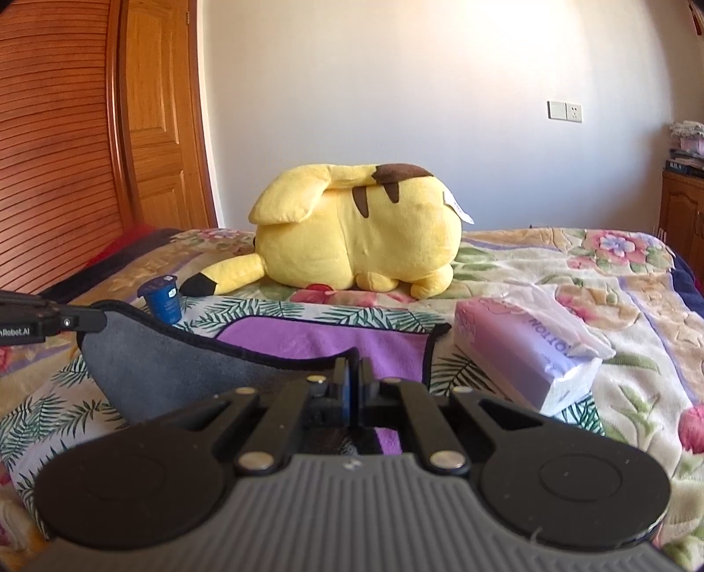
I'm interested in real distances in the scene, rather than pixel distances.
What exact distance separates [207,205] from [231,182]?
196mm

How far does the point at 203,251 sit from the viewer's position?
2.574 ft

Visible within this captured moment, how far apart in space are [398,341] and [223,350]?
0.23 meters

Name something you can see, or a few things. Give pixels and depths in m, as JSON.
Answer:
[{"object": "towel", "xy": [316, 343], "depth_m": 0.379}]

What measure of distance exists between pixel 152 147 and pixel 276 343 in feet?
4.97

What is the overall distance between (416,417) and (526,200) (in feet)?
4.99

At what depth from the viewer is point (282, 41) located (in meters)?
1.30

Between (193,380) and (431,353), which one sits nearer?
(193,380)

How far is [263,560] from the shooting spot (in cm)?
3.2

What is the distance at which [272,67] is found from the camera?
1.39m

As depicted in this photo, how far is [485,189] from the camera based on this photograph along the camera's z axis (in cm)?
135.5

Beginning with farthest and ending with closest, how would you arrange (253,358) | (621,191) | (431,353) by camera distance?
1. (621,191)
2. (431,353)
3. (253,358)

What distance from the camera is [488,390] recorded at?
289 mm

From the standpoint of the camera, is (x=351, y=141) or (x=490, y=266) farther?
(x=351, y=141)

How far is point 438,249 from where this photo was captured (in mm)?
501

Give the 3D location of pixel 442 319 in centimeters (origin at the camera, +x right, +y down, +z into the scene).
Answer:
(11.6, 4.0, 41.5)

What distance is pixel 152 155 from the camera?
4.292ft

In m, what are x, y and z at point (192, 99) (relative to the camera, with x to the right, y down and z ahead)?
(-0.931, -1.095, 1.479)
